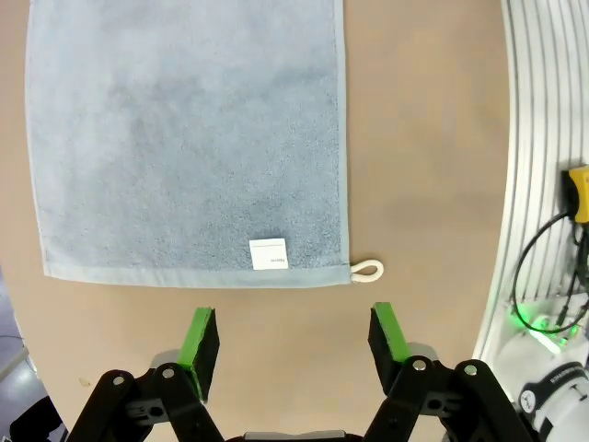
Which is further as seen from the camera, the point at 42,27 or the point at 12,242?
the point at 12,242

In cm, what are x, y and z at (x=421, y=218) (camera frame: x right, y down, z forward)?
(11.6, -0.8, 28.7)

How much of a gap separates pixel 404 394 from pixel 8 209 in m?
0.44

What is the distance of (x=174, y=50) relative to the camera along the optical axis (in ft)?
0.83

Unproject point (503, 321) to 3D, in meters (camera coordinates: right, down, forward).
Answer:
(0.353, 0.159, 0.467)

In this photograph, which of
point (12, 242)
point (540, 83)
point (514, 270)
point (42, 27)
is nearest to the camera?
point (42, 27)

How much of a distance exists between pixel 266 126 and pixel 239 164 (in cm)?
3.9

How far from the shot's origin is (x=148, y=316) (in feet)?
1.07

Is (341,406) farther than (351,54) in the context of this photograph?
Yes

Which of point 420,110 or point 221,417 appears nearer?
point 420,110

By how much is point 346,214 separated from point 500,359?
433 mm

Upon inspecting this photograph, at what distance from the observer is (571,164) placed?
1.302ft

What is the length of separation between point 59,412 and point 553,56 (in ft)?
3.20

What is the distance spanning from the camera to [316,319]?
1.042 feet

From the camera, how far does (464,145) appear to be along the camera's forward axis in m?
0.27

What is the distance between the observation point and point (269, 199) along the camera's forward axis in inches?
11.31

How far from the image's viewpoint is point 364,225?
11.43 inches

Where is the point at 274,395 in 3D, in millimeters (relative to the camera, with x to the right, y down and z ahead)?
(-21, 191, 347)

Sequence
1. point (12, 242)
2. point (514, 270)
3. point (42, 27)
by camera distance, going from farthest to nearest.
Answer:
point (514, 270), point (12, 242), point (42, 27)

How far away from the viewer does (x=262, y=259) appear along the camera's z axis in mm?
302

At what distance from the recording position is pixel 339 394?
0.34 metres

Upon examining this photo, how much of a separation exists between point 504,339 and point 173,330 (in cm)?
51.7

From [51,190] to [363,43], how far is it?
340 millimetres
